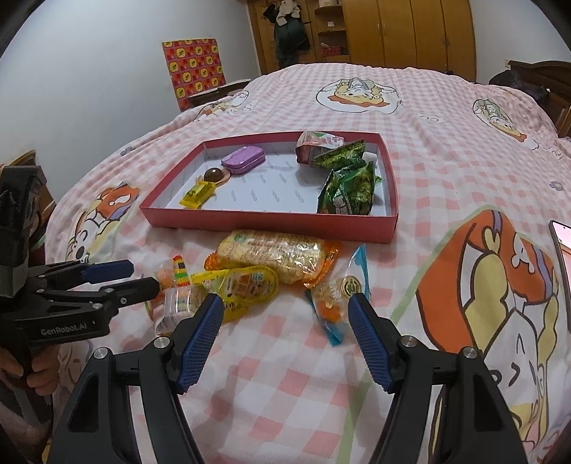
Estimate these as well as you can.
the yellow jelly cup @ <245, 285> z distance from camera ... 156 mm
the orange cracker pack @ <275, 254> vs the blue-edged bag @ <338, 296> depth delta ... 45 mm
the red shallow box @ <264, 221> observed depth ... 191 mm
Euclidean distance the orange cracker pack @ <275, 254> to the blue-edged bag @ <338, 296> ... 63 mm
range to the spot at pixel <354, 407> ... 101 mm
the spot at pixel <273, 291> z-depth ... 167 mm
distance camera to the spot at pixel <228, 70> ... 2265 mm
